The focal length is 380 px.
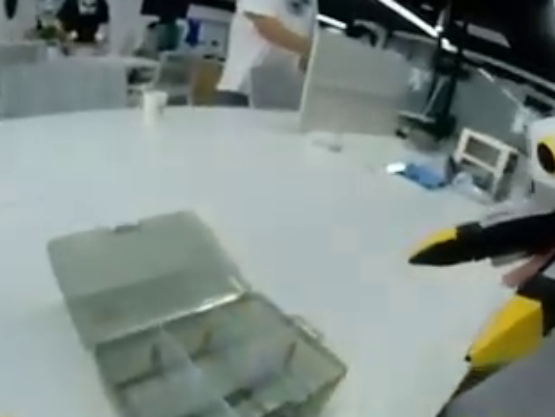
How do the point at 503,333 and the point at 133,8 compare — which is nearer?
the point at 503,333

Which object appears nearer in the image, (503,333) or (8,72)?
(503,333)

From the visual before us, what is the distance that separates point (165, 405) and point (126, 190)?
16.52 inches

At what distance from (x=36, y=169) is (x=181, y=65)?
8.735 ft

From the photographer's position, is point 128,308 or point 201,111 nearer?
point 128,308

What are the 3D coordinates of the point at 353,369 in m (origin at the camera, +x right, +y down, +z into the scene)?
(0.078, 0.155, 0.346)

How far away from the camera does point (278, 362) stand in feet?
1.072

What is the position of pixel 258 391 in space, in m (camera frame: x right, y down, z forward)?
(-0.013, 0.152, 0.294)

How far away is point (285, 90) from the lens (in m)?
1.698

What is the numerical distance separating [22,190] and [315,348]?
0.528 meters

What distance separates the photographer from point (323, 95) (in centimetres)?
131.8

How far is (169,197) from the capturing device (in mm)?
605

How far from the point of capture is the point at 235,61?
1.643 meters

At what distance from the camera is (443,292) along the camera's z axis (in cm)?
52.6

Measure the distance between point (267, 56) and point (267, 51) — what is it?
0.99 inches

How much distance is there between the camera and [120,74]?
118.0cm

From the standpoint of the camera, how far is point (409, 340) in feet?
1.330

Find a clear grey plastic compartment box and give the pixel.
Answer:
[213,373]
